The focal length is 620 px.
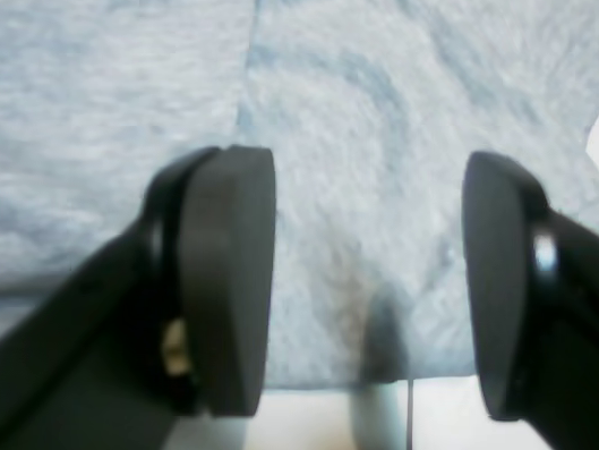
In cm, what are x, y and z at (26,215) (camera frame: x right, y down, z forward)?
(-6.8, -0.2, 16.4)

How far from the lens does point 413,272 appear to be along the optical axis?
0.19m

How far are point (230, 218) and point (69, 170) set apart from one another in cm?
10.6

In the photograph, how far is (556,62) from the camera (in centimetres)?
20.5

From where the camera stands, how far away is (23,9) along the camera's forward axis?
181mm

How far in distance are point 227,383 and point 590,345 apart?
0.05 m

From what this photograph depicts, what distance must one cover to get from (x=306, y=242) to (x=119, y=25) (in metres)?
0.08

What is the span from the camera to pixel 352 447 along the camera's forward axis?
0.19m

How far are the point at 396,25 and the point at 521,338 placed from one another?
0.14 meters

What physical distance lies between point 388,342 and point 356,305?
0.01 meters

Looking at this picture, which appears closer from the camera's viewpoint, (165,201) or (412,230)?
(165,201)

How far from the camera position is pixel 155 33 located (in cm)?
18.7

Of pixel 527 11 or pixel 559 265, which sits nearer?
pixel 559 265

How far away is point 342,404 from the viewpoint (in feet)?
0.61

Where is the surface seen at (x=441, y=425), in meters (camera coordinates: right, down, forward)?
(0.045, 0.063, 0.189)

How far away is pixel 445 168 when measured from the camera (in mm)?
193

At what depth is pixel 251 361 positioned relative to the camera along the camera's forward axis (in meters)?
0.10

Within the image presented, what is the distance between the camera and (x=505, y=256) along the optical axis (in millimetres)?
91

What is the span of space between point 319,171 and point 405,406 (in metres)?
0.08

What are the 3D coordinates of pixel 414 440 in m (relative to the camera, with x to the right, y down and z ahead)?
(0.036, 0.067, 0.188)

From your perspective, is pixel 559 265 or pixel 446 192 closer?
pixel 559 265
